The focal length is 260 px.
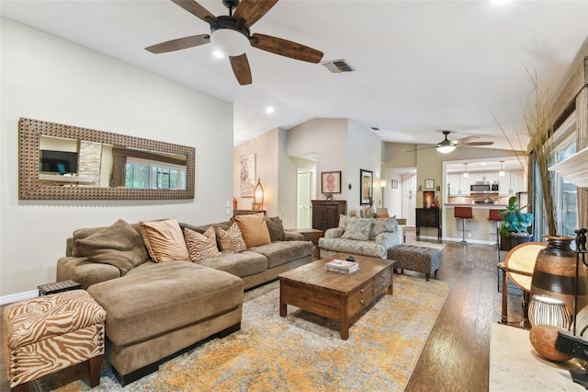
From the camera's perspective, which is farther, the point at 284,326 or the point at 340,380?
the point at 284,326

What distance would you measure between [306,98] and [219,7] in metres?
2.66

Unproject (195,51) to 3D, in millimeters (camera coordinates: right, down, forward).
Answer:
(-1320, -1935, 3541)

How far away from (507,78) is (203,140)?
14.9 feet

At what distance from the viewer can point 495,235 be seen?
725cm

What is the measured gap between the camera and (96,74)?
3611mm

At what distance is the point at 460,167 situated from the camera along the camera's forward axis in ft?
31.1

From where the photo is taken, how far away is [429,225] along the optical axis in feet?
26.7

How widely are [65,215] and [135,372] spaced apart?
2596 millimetres

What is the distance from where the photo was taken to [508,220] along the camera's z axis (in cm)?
355

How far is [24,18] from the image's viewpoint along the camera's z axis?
9.69ft

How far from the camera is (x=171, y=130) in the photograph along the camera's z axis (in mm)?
4492

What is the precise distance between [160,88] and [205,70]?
0.87 meters

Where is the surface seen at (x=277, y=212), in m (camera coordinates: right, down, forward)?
(-0.46, 0.44, 7.23)

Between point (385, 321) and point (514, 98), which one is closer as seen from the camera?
point (385, 321)

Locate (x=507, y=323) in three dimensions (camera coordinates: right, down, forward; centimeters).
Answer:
(206, 123, 256)

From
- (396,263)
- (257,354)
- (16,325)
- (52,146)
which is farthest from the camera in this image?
(396,263)

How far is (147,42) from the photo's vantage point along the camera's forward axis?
11.0 feet

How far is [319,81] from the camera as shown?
4.14m

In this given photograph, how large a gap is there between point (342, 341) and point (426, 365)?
663mm

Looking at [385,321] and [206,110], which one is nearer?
[385,321]

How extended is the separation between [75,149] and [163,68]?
1.69 metres

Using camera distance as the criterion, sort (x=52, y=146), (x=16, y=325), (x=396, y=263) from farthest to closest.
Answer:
(x=396, y=263)
(x=52, y=146)
(x=16, y=325)
